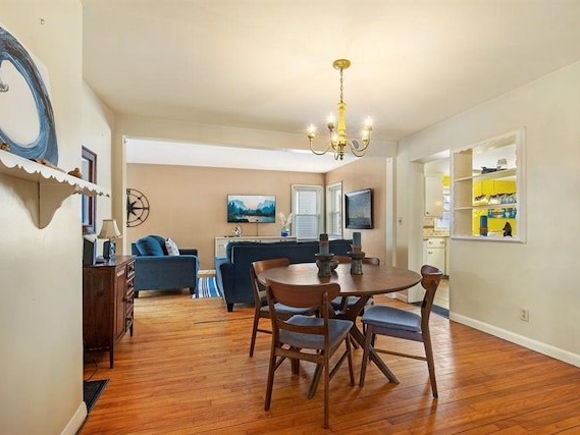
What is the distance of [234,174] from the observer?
300 inches

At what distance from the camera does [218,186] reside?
749 cm

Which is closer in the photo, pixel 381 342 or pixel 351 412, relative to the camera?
pixel 351 412

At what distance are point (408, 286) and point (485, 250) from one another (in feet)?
6.12

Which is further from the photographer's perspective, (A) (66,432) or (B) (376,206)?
(B) (376,206)

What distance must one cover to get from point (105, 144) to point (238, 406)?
10.2ft

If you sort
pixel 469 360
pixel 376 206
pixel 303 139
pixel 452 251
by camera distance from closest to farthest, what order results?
pixel 469 360 < pixel 452 251 < pixel 303 139 < pixel 376 206

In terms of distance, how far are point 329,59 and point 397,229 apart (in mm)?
3088

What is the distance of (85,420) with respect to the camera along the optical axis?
1.89m

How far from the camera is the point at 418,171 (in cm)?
464

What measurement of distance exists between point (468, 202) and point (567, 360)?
182 cm

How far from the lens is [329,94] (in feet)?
10.3

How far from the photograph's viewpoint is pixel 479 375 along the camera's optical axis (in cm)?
238

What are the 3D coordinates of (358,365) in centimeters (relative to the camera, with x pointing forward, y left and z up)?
(257, -57, -122)

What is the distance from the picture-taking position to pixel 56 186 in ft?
4.88

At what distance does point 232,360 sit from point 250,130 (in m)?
2.93

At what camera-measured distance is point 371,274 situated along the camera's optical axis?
2.51m

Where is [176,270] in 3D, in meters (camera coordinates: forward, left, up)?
(5.00, 1.79, -0.84)

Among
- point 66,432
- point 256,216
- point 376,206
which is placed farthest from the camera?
point 256,216

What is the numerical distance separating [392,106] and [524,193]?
1.58 m

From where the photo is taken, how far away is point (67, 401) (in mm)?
1707

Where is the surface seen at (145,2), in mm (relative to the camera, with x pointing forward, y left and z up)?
(1894, 866, 1290)

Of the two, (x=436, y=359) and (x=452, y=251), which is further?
(x=452, y=251)
